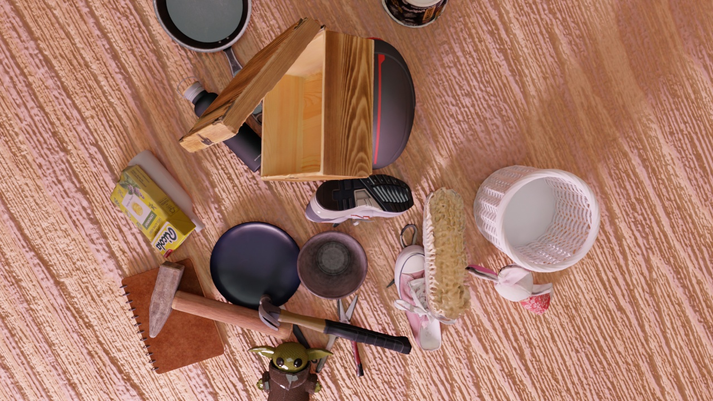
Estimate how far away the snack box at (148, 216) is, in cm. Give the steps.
Edges: (120, 175), (182, 242)
Physical size parallel to the image plane ≈ 18.7 cm
Apparent size = √((182 − 120)² + (242 − 175)²) = 91 px
Focal length ≈ 510 px
Distance = focal length × physical size / apparent size = 510 × 18.7 / 91 = 104.8 cm
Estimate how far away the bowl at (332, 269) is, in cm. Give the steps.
Edges: (296, 264), (367, 264)
Physical size parallel to the image plane ≈ 15.0 cm
Apparent size = 367 − 296 = 71 px
Distance = focal length × physical size / apparent size = 510 × 15.0 / 71 = 107.7 cm
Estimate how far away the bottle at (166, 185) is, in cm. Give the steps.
Edges: (133, 157), (204, 226)
Physical size parallel to the image plane ≈ 20.7 cm
Apparent size = √((204 − 133)² + (226 − 157)²) = 99 px
Distance = focal length × physical size / apparent size = 510 × 20.7 / 99 = 106.6 cm
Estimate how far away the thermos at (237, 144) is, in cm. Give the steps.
Edges: (185, 89), (260, 165)
Physical size parallel to the image plane ≈ 21.7 cm
Apparent size = √((260 − 185)² + (165 − 89)²) = 107 px
Distance = focal length × physical size / apparent size = 510 × 21.7 / 107 = 103.4 cm
